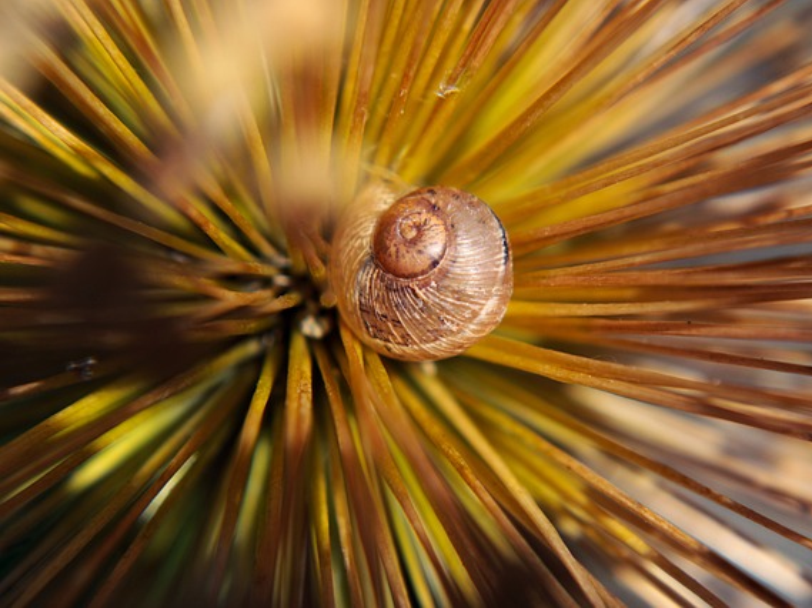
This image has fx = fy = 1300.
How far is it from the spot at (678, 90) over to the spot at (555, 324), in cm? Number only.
3.1
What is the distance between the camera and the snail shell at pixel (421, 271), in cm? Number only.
10.5
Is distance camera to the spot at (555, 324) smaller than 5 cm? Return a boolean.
False
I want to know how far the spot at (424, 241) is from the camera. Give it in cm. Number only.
10.4
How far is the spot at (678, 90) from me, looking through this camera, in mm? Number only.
135
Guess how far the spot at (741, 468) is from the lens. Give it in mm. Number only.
131
